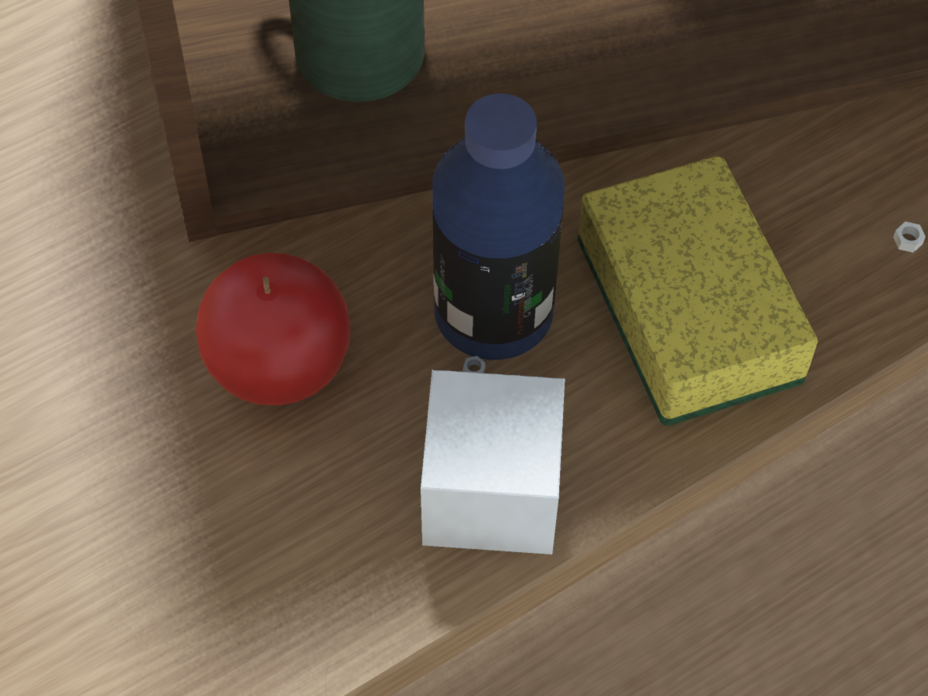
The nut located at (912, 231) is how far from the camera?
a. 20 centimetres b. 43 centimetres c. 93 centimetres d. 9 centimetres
c. 93 centimetres

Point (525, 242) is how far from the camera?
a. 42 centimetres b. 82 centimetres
b. 82 centimetres

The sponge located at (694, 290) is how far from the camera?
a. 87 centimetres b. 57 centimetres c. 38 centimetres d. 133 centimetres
a. 87 centimetres

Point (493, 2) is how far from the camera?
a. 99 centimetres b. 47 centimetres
a. 99 centimetres

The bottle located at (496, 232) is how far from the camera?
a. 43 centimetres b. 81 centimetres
b. 81 centimetres

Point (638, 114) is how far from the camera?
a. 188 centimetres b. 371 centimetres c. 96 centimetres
c. 96 centimetres

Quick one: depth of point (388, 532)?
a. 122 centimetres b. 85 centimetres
b. 85 centimetres

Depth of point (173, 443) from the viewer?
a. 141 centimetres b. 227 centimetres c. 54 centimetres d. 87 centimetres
d. 87 centimetres

